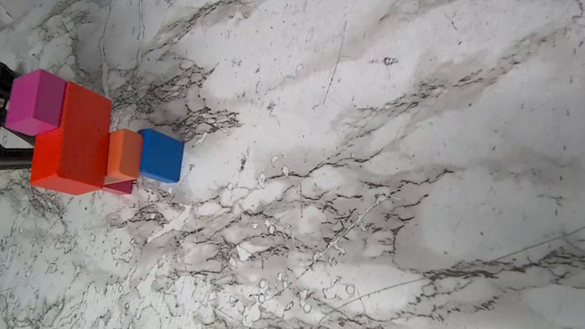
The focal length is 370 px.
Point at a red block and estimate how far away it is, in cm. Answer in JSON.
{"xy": [67, 170], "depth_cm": 22.5}
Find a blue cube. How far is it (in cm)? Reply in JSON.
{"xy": [163, 152], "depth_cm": 26.8}
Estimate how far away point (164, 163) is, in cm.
26.9
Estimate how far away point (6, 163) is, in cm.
25.8
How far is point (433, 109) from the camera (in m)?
0.202
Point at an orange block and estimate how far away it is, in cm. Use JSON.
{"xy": [126, 142], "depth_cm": 24.7}
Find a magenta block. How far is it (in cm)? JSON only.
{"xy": [38, 89], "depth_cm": 21.6}
